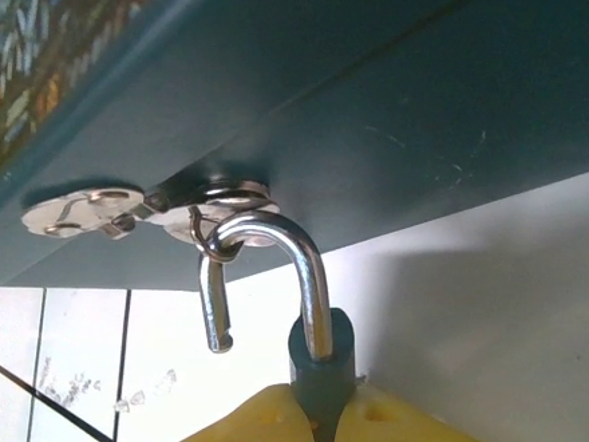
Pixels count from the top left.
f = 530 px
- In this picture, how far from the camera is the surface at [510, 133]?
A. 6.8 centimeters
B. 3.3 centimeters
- A
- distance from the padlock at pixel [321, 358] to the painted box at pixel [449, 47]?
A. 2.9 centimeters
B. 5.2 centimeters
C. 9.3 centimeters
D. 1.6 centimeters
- B
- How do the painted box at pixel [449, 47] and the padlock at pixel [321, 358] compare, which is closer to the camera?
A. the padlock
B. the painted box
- B
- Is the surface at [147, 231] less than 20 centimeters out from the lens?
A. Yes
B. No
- A
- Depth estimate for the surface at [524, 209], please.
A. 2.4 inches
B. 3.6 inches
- B
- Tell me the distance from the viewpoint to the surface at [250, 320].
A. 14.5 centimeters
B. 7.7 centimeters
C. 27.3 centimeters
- A
